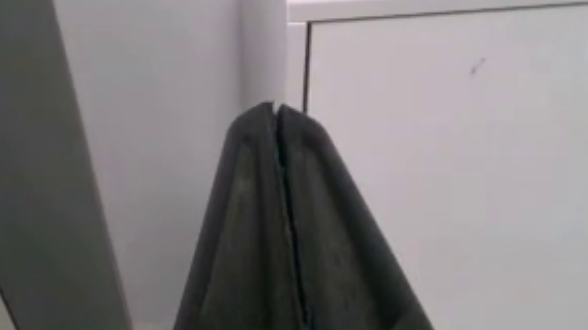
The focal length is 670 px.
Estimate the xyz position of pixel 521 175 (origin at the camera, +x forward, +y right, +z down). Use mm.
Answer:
(374, 121, 6)

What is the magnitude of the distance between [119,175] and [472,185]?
0.42 metres

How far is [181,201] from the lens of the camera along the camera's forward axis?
2.392 ft

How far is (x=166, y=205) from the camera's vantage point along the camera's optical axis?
72.9 cm

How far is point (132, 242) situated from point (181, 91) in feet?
0.76

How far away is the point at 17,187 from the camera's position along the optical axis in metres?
0.41

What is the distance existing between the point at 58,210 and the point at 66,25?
0.524 ft

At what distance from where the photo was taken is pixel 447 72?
0.32 metres

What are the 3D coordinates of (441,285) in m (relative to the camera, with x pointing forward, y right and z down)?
(0.440, 0.093, 0.077)

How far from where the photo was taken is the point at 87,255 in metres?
0.61

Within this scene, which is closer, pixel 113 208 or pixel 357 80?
pixel 357 80

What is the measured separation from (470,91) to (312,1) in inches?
3.74

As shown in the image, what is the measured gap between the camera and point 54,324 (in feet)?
1.57

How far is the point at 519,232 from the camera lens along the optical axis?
41.2cm

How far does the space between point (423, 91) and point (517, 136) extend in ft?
0.21

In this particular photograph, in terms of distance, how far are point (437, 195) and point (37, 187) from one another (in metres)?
0.27

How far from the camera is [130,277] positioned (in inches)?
31.68

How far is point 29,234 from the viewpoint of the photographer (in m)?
0.43

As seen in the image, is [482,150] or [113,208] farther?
[113,208]

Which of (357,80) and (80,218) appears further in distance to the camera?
(80,218)

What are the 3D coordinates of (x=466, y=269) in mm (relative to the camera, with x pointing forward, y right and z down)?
(432, 106, 66)
